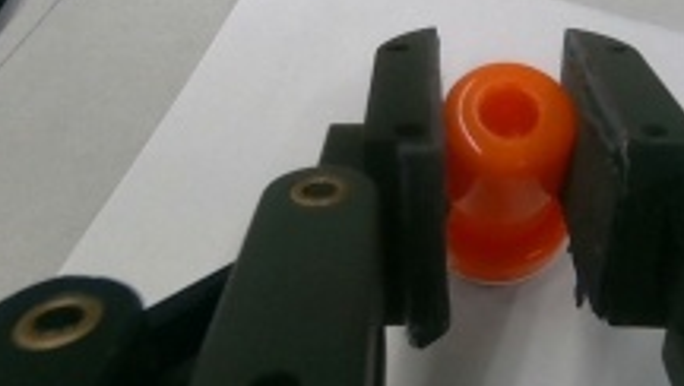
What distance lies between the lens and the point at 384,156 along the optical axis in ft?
0.255

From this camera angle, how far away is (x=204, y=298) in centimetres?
7.7

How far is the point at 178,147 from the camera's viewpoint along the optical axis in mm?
129

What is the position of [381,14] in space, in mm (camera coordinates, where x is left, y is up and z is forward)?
(-8, 36, 139)

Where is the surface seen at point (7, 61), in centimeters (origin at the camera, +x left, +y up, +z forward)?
(6.4, 2.6, 14.3)

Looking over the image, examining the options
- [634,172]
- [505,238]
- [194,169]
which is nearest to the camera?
[634,172]

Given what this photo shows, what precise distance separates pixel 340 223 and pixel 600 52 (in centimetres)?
4.8

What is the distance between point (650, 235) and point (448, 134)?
3.0 cm

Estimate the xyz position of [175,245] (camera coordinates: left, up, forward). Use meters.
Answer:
(0.027, -0.009, 0.120)

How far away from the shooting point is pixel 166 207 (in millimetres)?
124

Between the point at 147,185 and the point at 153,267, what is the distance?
16 mm

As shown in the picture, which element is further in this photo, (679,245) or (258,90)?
(258,90)

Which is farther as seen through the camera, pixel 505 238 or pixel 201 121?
pixel 201 121

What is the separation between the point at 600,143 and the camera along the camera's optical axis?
0.269ft

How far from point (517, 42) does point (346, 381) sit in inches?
3.79

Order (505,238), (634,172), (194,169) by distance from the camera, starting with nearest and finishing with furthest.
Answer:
(634,172) → (505,238) → (194,169)

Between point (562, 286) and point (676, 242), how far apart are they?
0.097 ft

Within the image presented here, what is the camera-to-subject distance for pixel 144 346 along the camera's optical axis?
65mm

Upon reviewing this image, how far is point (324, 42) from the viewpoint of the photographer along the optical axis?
0.449 feet

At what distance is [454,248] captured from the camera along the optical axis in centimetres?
10.1

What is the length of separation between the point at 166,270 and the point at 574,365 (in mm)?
67

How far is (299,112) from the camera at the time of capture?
5.12 inches

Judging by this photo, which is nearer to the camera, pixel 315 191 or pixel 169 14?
pixel 315 191
